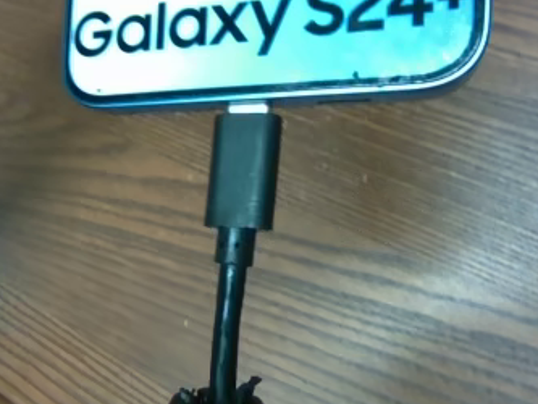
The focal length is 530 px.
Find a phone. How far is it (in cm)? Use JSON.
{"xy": [209, 21], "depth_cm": 9.0}
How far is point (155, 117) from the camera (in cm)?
32.8
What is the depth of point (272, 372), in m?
0.276
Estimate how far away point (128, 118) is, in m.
0.336
